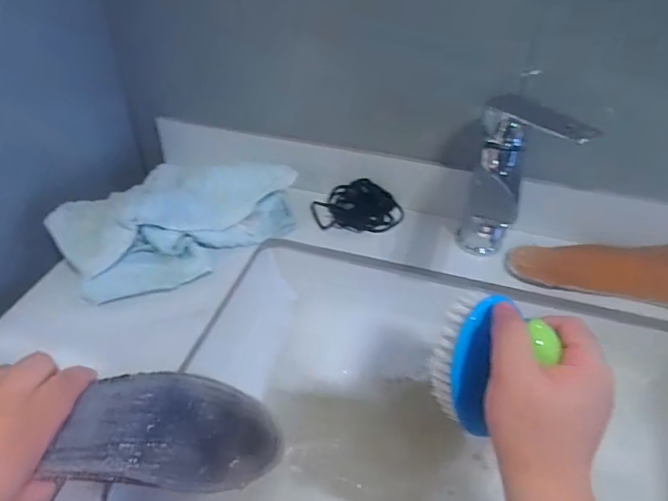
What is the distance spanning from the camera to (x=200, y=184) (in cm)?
55.2

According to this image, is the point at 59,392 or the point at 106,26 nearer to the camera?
the point at 59,392

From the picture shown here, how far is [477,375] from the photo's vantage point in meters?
0.36

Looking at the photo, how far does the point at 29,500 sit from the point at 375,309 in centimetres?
36.7

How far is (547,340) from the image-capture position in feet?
1.10

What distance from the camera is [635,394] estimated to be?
528mm

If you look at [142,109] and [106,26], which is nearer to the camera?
[106,26]

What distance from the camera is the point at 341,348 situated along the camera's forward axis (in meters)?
0.57

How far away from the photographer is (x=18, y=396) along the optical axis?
315mm

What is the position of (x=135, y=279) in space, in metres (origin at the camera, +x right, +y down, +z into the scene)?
(-0.186, 0.027, 0.484)

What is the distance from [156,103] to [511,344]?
516 mm

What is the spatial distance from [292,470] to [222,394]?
0.10 metres

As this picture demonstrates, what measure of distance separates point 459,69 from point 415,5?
11.4 cm

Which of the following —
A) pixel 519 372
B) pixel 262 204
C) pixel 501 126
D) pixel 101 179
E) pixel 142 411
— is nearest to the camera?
pixel 519 372

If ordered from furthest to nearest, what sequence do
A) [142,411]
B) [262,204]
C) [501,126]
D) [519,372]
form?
[262,204] > [501,126] > [142,411] > [519,372]

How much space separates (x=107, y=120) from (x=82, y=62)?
7.1cm

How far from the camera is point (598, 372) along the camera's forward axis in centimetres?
32.1

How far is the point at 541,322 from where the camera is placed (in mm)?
346

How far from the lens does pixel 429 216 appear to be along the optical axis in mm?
577

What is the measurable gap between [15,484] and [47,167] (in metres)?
0.37

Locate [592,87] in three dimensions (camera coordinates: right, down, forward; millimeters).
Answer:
(394, -247, 790)

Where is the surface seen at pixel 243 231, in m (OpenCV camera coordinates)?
(-0.093, -0.019, 0.535)
